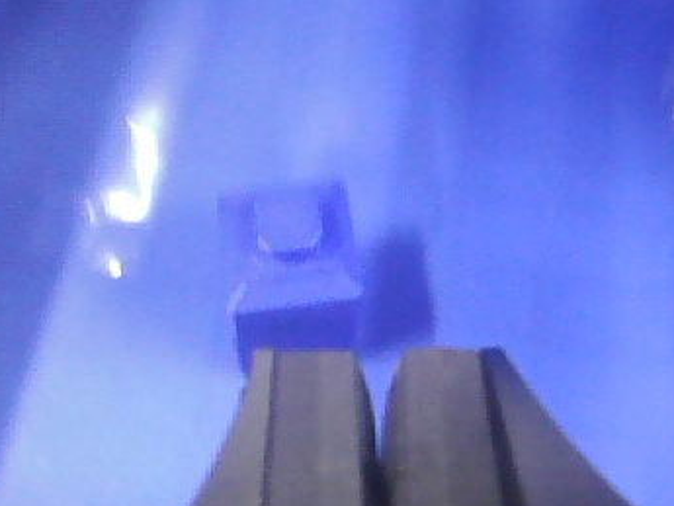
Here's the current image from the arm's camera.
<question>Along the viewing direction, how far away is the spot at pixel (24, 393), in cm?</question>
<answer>36.9</answer>
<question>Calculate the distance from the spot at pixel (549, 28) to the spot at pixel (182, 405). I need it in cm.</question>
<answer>24.5</answer>
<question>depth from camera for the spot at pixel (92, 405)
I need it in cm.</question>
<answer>36.8</answer>
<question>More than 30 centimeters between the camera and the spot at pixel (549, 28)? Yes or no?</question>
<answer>Yes.</answer>
